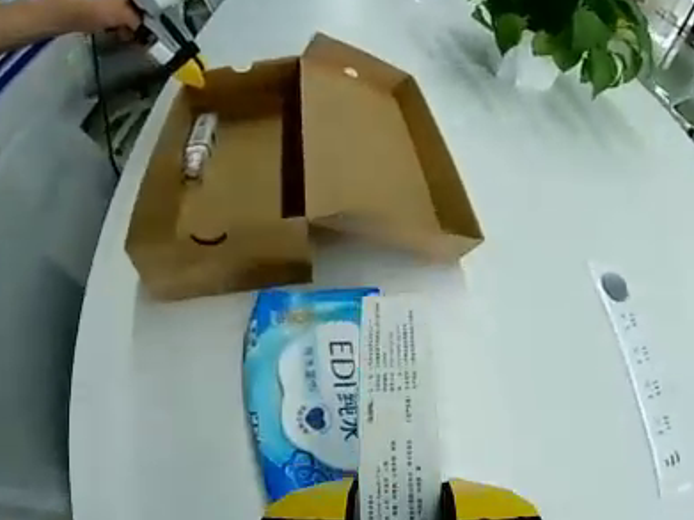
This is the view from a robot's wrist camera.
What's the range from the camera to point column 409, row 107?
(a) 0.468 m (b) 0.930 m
(a) 0.468 m

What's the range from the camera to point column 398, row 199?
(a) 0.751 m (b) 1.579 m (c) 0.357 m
(c) 0.357 m

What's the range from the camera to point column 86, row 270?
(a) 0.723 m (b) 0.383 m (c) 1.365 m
(b) 0.383 m

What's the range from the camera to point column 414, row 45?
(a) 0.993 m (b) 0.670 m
(b) 0.670 m

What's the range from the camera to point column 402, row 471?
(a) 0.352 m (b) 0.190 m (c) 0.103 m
(c) 0.103 m

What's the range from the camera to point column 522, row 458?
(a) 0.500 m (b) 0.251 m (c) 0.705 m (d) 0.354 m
(b) 0.251 m

